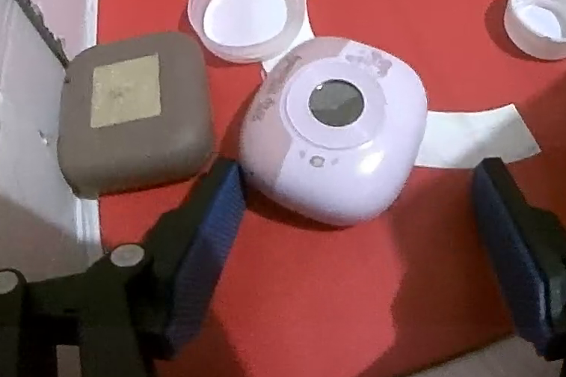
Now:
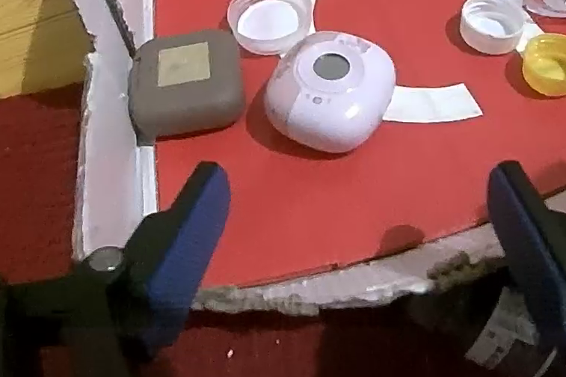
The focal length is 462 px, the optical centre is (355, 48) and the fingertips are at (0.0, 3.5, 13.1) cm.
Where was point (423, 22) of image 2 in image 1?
[455, 13]
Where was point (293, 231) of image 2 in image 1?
[291, 338]
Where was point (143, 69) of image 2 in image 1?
[73, 98]
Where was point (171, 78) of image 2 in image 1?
[109, 115]
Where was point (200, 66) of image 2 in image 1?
[148, 95]
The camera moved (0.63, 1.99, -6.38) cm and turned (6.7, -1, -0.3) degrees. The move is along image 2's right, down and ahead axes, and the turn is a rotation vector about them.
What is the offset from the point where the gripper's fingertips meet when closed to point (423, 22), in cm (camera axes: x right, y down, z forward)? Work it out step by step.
In image 1: (455, 13)
Lens distortion: small
With the camera's turn undone = (455, 13) rotated by (-6.7, 1, 0.3) degrees = (463, 68)
Disparity in y = 68 − 22 = 46 px
Pixels from centre = 68 − 48 = 20 px
Depth = (focal length × move down − pixels from centre × move ahead) ÷ disparity = (462 × 1.99 − 20 × (-6.38)) ÷ 46 = (919.38 − (-127.6)) ÷ 46 = 1046.98 ÷ 46 = 22.8 cm
Right of the camera = (x − centre x) × depth ÷ focal length = (423 − 355) × 22.8 ÷ 462 = 3.4 cm
Down from the camera = (y − centre y) × depth ÷ focal length = (22 − 48) × 22.8 ÷ 462 = -1.3 cm
From the fingertips = (right, down, depth) − fingertips = (3.4, -1.3, 22.8) − (0.0, 3.5, 13.1) = (3.4, -4.8, 9.7) cm
Would closing now pinch that exact spot? no
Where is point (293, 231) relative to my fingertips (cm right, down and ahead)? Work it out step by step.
In image 1: (291, 338)
Lens distortion: too large to triangulate
Depth ≈ 16.1 cm
Right of the camera ≈ -2.3 cm
Down from the camera ≈ 6.8 cm
From the fingertips = (right, down, depth) − fingertips = (-2.3, 6.8, 16.1) − (0.0, 3.5, 13.1) = (-2.3, 3.3, 3.0) cm
Would closing now pinch that exact spot? no
